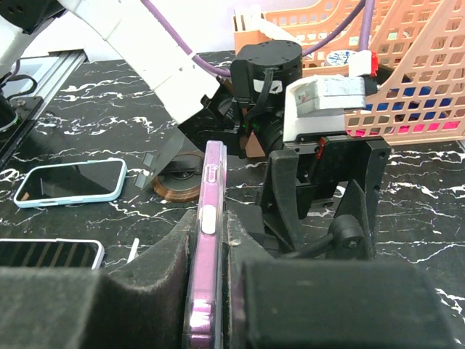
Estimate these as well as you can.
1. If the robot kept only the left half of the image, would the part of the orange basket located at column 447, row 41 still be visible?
No
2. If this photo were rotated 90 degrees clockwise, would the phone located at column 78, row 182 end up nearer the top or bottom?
Top
